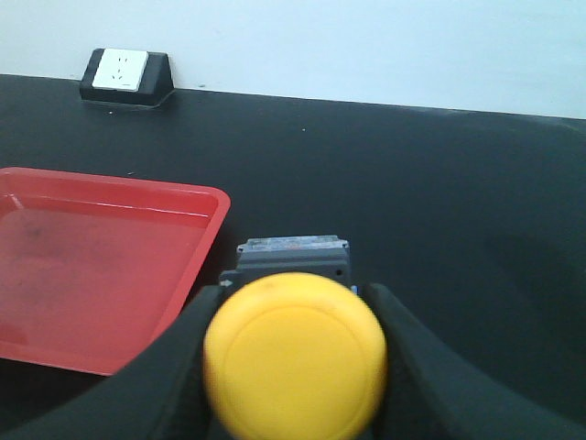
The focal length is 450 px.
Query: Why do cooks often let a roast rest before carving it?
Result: Resting helps the meat keep more of its juices when it is cut.
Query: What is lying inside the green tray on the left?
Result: The tray on the left is red, not green, and the part in view is empty.
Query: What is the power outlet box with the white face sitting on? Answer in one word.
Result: Table
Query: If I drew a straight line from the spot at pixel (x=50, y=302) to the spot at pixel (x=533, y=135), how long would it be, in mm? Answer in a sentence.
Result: The straight-line distance between the spot at pixel (x=50, y=302) and the spot at pixel (x=533, y=135) is 728 mm.
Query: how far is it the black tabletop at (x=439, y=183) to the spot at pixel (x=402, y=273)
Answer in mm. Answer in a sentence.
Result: Between the black tabletop at (x=439, y=183) and the spot at pixel (x=402, y=273), the distance is 196 mm.
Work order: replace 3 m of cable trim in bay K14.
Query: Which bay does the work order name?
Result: Bay K14
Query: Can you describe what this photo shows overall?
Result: A dark tabletop stands against a pale wall, with a shallow tray on the left and an outlet box near the back edge. In the foreground, a rounded yellow object is seen up close between the dark gripper fingers, with a grey piece just behind it.
